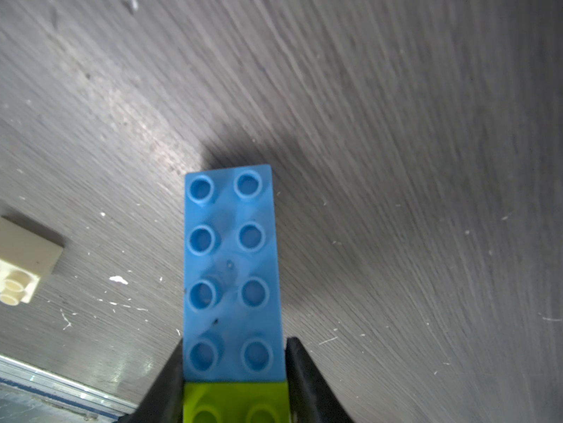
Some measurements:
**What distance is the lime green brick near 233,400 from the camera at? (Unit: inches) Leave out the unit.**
2.5

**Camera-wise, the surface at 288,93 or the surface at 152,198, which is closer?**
surface at 288,93

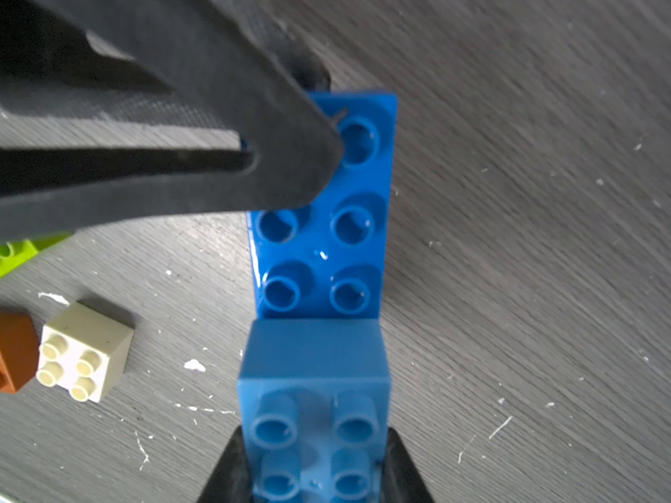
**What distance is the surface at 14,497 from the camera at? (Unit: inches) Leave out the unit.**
9.6

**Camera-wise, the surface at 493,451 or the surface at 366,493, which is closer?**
surface at 366,493

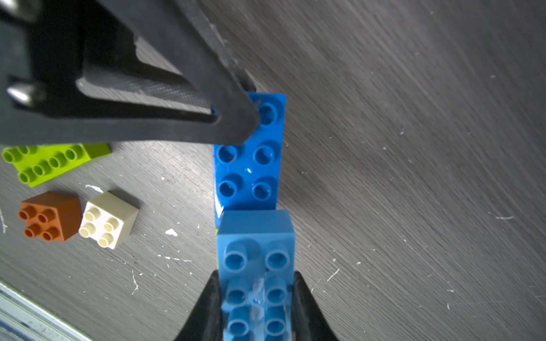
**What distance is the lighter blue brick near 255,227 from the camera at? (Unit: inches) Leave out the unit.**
3.0

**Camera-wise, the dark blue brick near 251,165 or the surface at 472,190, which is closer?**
dark blue brick near 251,165

